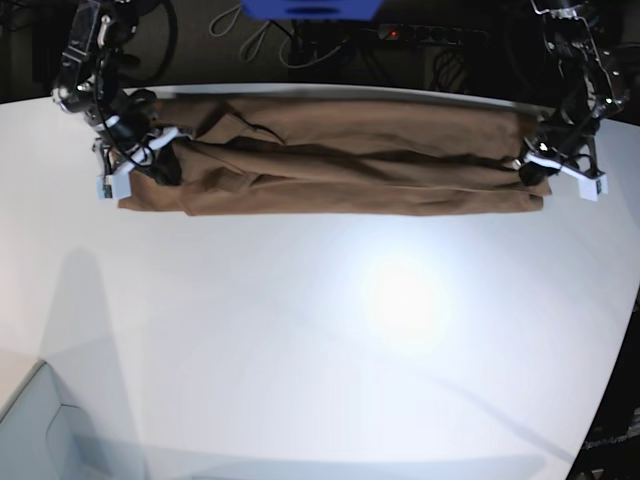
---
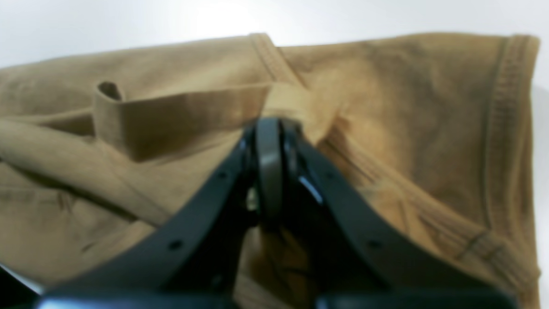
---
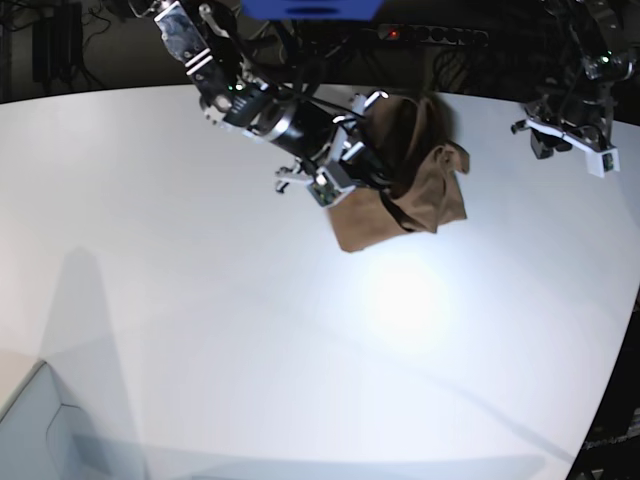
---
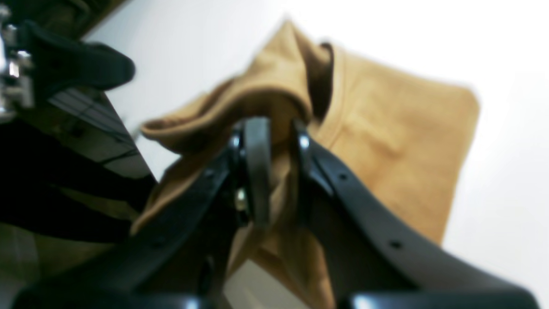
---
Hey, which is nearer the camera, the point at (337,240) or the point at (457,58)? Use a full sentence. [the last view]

For the point at (337,240) versus the point at (457,58), closer to the camera is the point at (337,240).

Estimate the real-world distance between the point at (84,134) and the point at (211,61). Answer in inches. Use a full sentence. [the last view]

The segment joining the point at (84,134) and the point at (211,61) has a length of 64.6 inches.

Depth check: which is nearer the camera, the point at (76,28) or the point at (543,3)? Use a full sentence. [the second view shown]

Comparing the point at (76,28) and the point at (543,3), the smaller distance from the camera belongs to the point at (543,3).

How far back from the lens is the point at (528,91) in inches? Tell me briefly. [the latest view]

The depth of the point at (528,91) is 7.1 inches.

